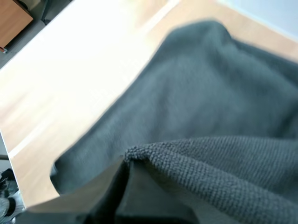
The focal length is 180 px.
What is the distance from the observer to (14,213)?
78.9 cm

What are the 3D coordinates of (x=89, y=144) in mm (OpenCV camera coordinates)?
(-96, 48, 278)

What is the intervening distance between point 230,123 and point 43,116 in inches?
12.32

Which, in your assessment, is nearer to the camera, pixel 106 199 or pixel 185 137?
pixel 106 199

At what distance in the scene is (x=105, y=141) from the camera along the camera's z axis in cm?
26.9

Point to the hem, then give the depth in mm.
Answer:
(186, 163), 117 mm

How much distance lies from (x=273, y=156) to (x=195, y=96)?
0.114m

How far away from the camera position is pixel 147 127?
0.253 m

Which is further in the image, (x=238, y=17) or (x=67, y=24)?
(x=67, y=24)

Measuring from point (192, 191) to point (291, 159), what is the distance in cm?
11.3

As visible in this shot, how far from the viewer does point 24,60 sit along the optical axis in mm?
401

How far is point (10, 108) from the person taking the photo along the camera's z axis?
0.367m

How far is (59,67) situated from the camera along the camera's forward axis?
1.163 feet

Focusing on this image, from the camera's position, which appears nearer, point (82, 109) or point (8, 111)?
point (82, 109)

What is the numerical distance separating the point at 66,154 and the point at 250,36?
322 millimetres

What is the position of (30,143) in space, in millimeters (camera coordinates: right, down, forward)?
(-214, 54, 317)

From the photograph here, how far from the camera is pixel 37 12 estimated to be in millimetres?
1845

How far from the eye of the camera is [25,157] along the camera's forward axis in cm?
31.0
